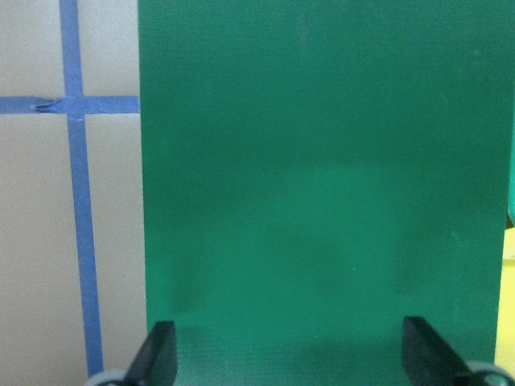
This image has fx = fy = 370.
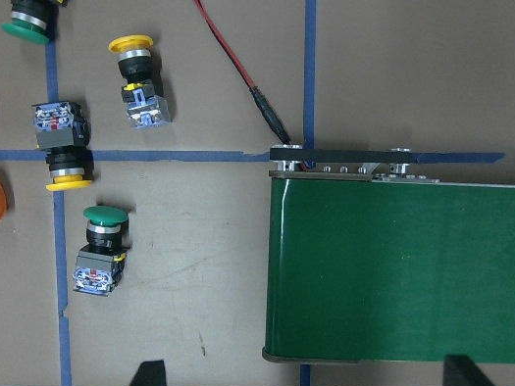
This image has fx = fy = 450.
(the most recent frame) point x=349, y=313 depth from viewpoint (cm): 37.1
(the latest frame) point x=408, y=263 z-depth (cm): 36.8
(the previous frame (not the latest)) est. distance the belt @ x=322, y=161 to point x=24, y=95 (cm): 17.9
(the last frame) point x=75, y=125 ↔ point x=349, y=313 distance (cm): 29.1
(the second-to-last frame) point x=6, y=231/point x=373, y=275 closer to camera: point x=373, y=275
